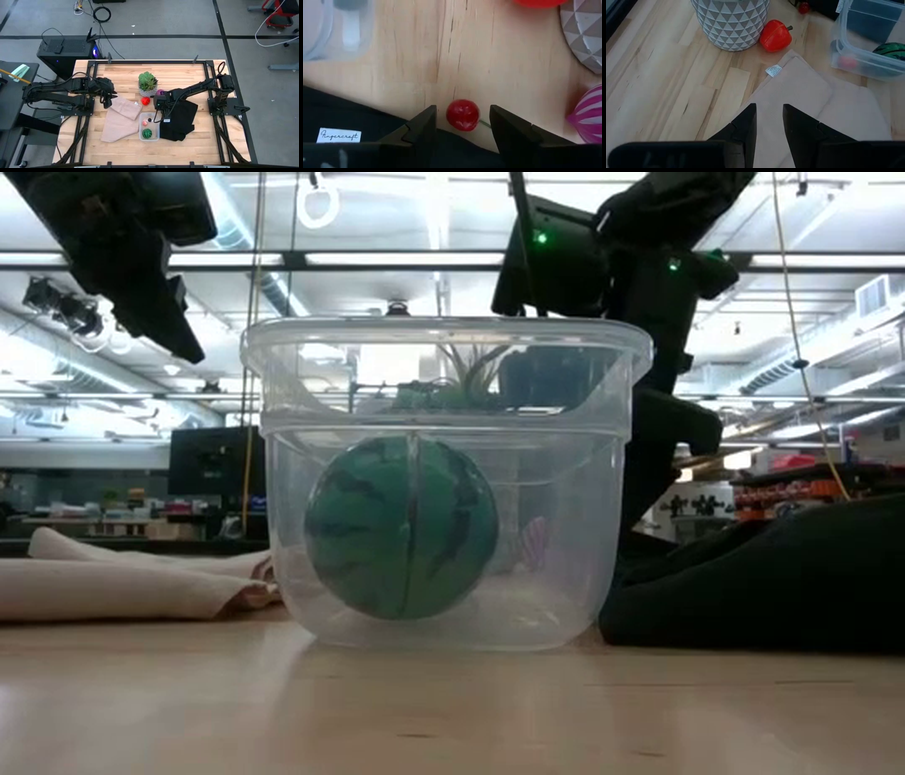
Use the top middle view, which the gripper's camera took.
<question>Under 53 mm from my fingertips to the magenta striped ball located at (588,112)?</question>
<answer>No.</answer>
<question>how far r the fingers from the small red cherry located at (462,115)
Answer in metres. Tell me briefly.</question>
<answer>The distance from the fingertips to the small red cherry located at (462,115) is 0.004 m.</answer>
